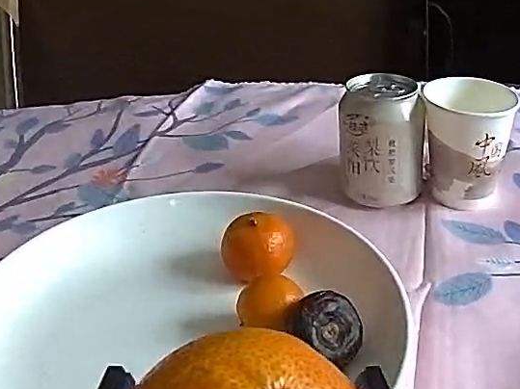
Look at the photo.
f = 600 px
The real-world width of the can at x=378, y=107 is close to 0.061 m.
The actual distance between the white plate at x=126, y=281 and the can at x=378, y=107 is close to 0.209 m.
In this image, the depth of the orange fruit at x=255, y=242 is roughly 0.354 m.
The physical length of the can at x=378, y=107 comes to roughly 0.101 m.
